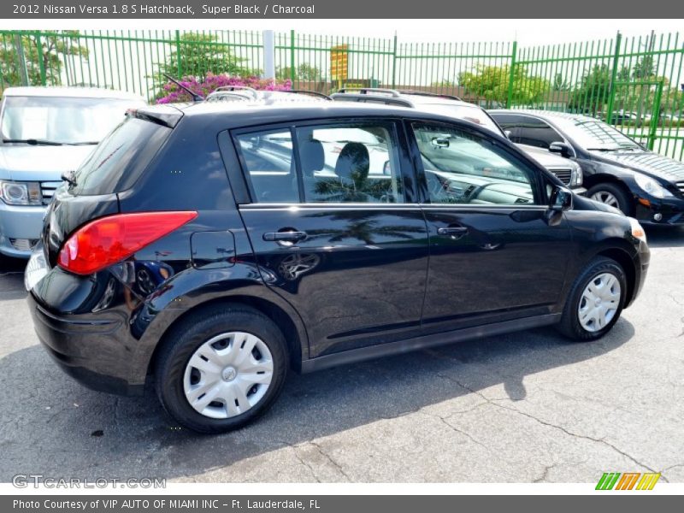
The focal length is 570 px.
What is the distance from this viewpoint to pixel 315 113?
3182 mm

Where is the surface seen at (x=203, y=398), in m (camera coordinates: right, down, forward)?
(-0.71, 0.73, 2.92)

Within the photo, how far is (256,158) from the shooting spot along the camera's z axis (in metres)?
3.01

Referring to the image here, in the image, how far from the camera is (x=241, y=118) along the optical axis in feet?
9.83

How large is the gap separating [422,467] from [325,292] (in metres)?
1.02

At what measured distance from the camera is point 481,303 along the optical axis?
3.71 m

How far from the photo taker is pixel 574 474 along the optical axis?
279cm

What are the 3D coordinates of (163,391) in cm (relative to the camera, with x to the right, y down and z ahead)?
(-88, 67, 283)

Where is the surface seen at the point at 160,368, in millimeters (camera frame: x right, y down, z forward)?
(-894, 553, 2820)

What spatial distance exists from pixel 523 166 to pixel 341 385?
1.89 m

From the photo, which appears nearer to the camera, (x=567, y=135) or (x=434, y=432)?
(x=434, y=432)

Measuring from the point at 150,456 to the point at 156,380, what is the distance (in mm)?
372

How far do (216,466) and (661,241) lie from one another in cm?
724

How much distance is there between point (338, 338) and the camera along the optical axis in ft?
10.7

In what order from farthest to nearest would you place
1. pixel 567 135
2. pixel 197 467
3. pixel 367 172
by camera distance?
pixel 567 135
pixel 367 172
pixel 197 467

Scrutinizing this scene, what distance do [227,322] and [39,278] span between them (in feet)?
3.41

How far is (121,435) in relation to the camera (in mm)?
3020

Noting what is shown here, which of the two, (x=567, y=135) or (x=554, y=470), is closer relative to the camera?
(x=554, y=470)

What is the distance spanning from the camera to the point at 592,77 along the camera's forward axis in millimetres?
13547

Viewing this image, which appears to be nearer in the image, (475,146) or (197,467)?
(197,467)

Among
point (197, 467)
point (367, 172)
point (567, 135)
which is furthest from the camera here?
point (567, 135)

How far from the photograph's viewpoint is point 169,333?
2.82 meters

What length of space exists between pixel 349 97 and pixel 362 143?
3767 mm
